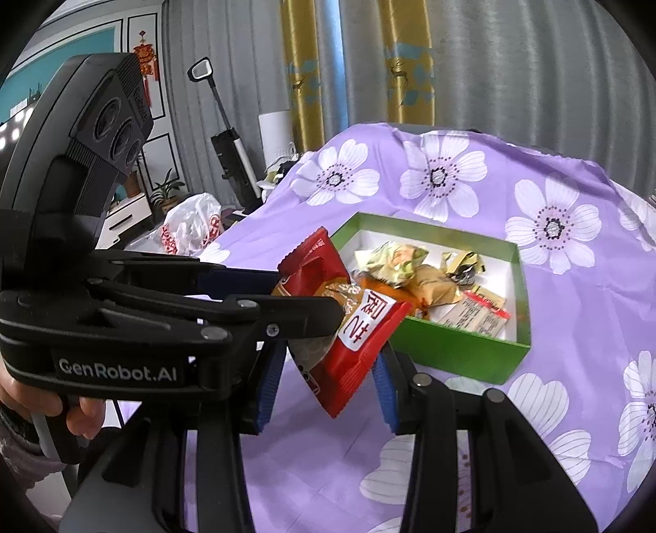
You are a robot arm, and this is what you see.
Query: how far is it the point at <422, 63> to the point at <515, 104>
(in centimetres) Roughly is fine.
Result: around 39 centimetres
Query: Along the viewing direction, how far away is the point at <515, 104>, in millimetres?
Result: around 569 millimetres
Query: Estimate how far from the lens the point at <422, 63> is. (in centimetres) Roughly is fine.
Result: around 69 centimetres
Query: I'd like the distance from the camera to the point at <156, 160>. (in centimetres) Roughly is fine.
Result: around 173 centimetres
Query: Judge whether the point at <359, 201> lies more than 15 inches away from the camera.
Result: yes
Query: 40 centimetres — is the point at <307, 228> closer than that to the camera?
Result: no
